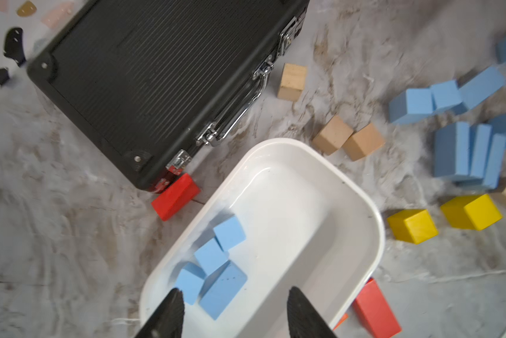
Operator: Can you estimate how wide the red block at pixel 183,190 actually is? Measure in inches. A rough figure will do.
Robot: 1 in
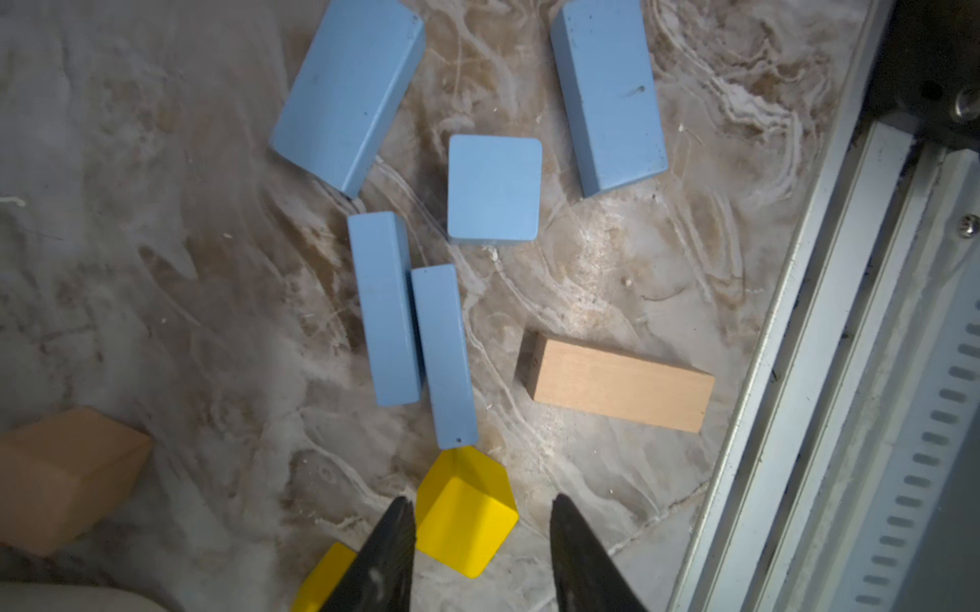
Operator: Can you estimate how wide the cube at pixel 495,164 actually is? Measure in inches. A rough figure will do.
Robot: 1 in
